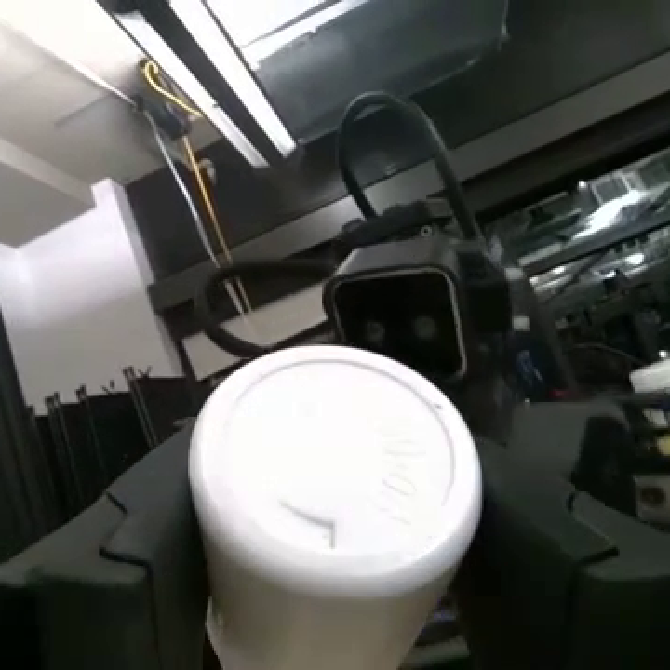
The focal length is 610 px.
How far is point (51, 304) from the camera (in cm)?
372.0
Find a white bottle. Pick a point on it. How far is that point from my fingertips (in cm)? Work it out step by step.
Where the fingertips would meet: pixel (333, 438), depth ~ 10.9 cm
White bottle: pixel (334, 471), depth ~ 8.0 cm
Ahead = object depth - fingertip depth = 8.0 - 10.9 = -2.9 cm
Right of the fingertips ~ -0.3 cm
Down from the fingertips ~ 0.0 cm
Straight-line distance = sqrt(ahead**2 + right**2 + down**2) = sqrt((-2.9)**2 + (-0.3)**2 + 0.0**2) = 2.9 cm
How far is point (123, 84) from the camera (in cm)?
352.4
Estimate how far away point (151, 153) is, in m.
4.135
